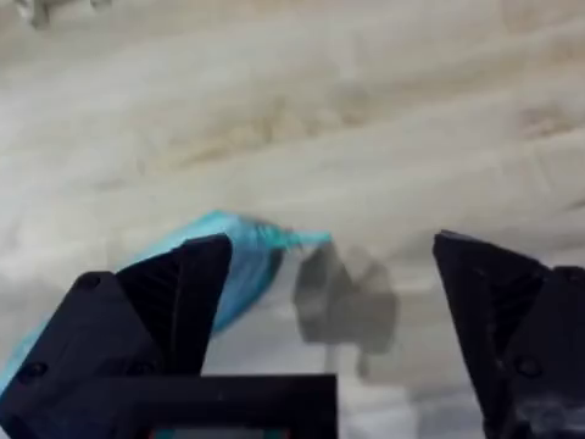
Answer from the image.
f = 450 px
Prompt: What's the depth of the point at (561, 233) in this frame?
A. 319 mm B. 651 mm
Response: A

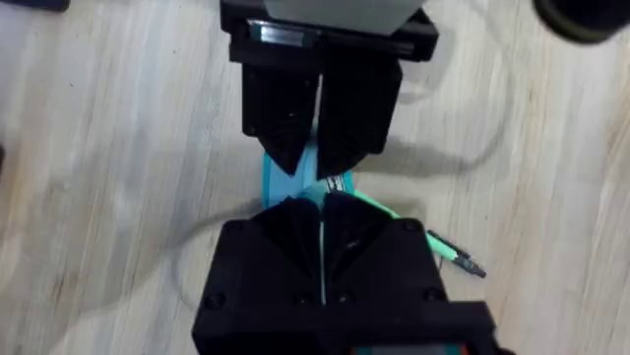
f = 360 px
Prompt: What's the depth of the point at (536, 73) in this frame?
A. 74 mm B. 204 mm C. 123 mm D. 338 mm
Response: D

